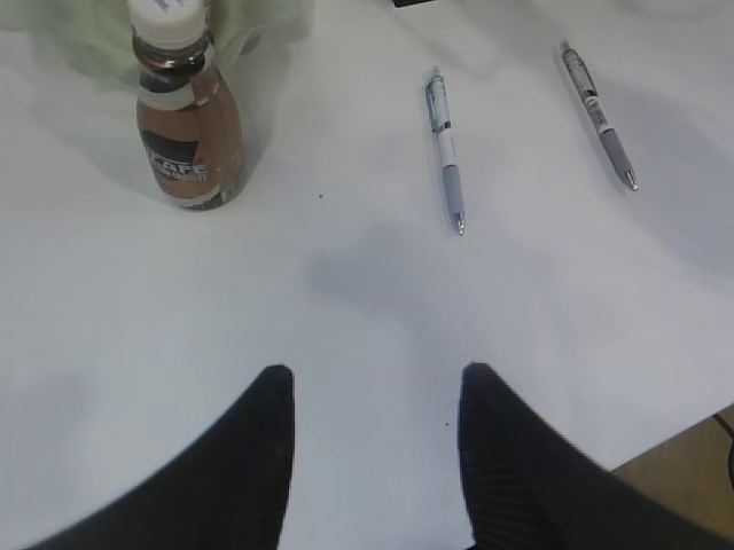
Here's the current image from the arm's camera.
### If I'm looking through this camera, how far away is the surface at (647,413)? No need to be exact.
~39 cm.

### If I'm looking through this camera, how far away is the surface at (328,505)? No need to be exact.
~33 cm.

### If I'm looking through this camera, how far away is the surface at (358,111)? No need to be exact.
~44 cm.

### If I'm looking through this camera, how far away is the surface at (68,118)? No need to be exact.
~40 cm.

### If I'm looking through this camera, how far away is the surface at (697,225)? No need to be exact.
~46 cm.

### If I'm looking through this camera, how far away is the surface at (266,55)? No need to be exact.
~45 cm.

